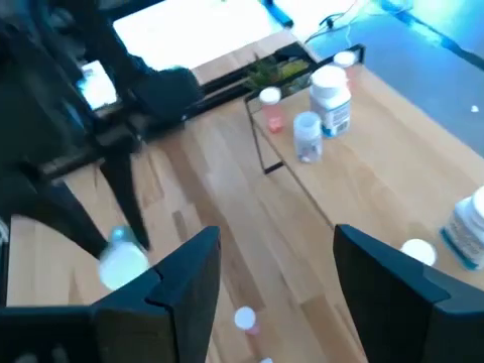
<question>Which one's closer to the fingers, the white cap seen at (x=418, y=248) or the pink bottle seen at (x=270, y=94)?</question>
<answer>The white cap sits closer.</answer>
